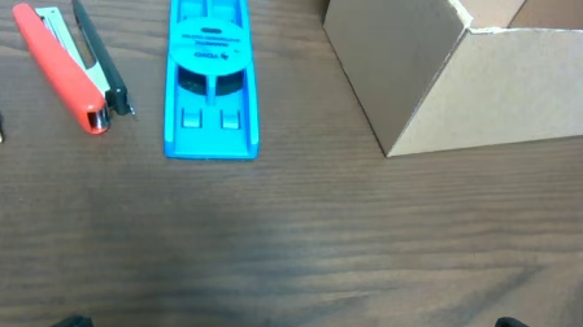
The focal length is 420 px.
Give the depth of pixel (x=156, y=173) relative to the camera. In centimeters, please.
23.3 cm
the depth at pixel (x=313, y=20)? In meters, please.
0.350 m
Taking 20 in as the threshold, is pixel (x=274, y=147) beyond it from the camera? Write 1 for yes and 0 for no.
0
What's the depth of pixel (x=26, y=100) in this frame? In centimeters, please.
24.5 cm
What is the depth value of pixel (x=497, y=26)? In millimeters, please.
357 mm
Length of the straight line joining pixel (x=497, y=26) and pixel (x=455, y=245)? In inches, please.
8.3 in
